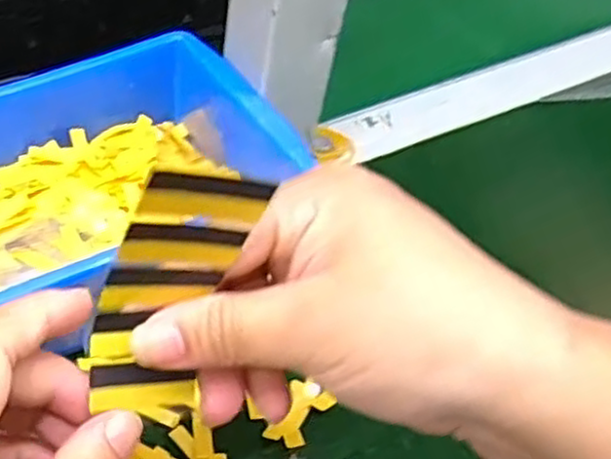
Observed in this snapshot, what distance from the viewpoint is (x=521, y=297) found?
8.02 inches

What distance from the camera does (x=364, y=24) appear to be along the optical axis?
2.195 m

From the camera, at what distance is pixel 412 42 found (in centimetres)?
217.5

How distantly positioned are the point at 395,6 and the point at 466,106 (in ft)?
5.598

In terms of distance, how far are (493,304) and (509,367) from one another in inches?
0.67

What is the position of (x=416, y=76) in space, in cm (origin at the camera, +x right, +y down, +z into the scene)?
(28.9, -41.6, 223.8)

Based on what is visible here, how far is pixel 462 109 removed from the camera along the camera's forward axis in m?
0.496

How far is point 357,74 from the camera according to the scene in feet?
7.385

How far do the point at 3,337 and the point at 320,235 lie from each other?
3.44 inches

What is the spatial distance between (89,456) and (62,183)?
0.678ft

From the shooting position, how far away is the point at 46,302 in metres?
0.183

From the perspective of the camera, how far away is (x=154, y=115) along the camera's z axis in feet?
1.357

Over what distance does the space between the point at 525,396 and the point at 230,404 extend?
8.1cm

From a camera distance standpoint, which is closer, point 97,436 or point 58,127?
point 97,436

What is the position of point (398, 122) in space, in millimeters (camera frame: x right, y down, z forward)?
(52, -63, 480)

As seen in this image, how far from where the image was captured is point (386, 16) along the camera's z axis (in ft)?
7.072

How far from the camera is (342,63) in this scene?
226.6cm

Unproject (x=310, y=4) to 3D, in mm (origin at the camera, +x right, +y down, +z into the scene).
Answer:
(-1, -100, 352)

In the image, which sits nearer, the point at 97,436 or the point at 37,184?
the point at 97,436

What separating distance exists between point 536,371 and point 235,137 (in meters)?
0.222
